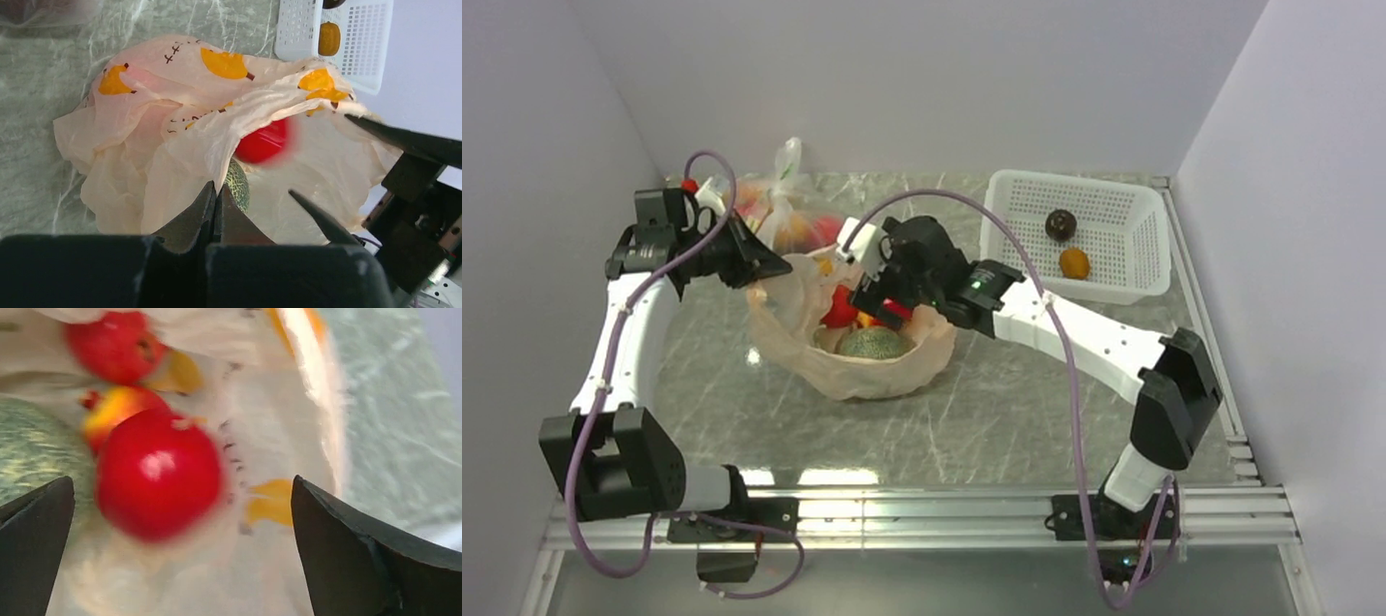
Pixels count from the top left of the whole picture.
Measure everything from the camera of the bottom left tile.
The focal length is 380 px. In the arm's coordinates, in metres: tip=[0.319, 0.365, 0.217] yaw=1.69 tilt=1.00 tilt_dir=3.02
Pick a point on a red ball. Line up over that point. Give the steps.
Red ball: at (157, 472)
Where the gripper would land: (134, 481)
Gap right in the image ≈ 0.013 m
Gap up in the image ≈ 0.006 m
Image right, in the arm's axes = (cos(yaw), sin(yaw)) = (cos(1.69), sin(1.69)) = (-0.119, 0.993)
Image up, in the arm's axes = (-sin(yaw), cos(yaw)) = (-0.993, -0.119)
Move = gap right × image right + gap up × image up = 0.013 × (-0.119, 0.993) + 0.006 × (-0.993, -0.119) = (-0.008, 0.012) m
Target = tip + move = (0.319, 0.365) + (-0.008, 0.012) = (0.311, 0.377) m
Length of the move = √((-0.008)² + 0.012²) = 0.014 m
Lined up before the move (within 0.02 m)? 0.014 < 0.02, so yes
